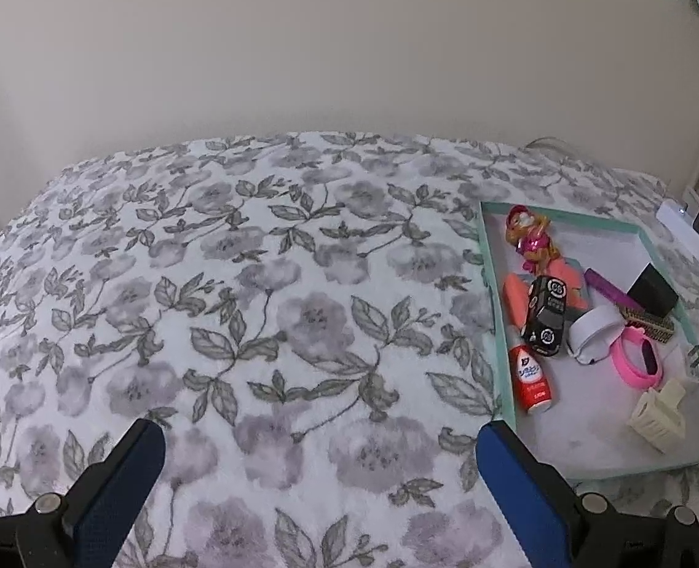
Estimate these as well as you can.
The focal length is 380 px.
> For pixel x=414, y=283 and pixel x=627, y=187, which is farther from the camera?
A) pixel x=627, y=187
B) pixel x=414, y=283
A
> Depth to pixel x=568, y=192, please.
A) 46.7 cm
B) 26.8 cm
A
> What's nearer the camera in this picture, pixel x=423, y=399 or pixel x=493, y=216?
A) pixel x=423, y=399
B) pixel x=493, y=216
A
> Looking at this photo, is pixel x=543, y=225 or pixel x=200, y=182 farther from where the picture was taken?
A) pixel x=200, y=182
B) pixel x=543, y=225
A
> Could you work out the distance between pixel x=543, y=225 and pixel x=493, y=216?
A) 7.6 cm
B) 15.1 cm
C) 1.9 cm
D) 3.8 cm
A
